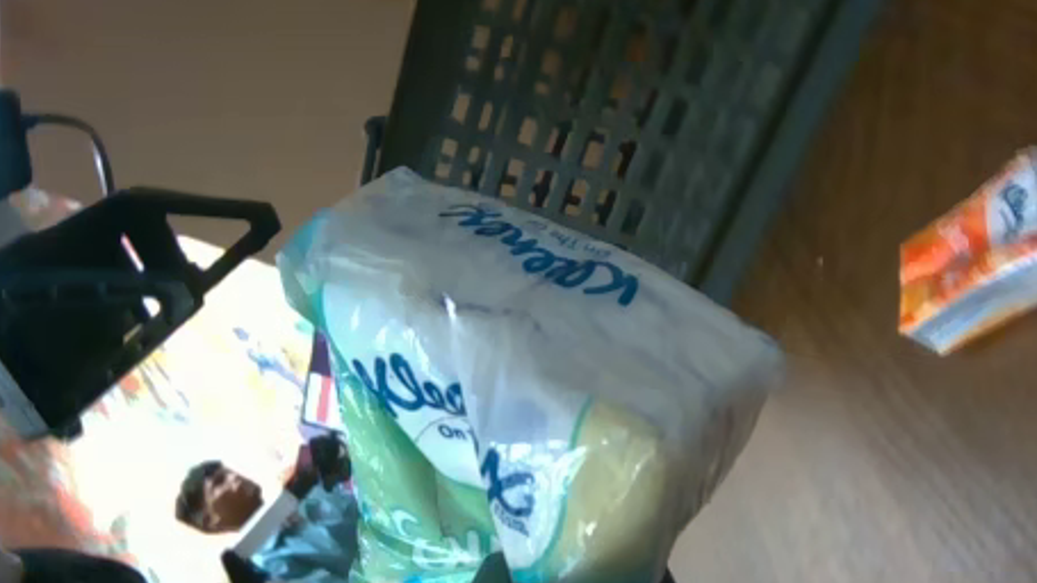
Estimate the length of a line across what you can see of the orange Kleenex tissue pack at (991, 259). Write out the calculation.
Actual size ≈ 5.1 cm
Opposite edges: (962, 202), (1019, 314)
Size in pixels = sqrt((1019 - 962)^2 + (314 - 202)^2) = 126 px
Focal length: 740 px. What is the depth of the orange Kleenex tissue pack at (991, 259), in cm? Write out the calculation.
Depth = focal length * actual size / size in pixels = 740 * 5.1 / 126 = 30.0 cm
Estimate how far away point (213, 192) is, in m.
1.00
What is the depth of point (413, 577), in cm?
11.0
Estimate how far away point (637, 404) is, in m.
0.08
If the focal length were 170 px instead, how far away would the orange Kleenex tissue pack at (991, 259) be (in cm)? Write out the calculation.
Depth = focal length * actual size / size in pixels = 170 * 5.1 / 126 = 6.9 cm
